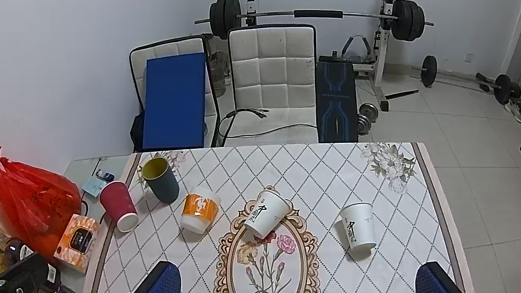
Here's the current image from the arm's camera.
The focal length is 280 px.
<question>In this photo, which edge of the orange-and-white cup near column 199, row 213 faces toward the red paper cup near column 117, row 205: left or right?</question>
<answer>left</answer>
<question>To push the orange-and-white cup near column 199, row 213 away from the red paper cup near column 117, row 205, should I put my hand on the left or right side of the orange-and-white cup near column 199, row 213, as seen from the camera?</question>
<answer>left</answer>
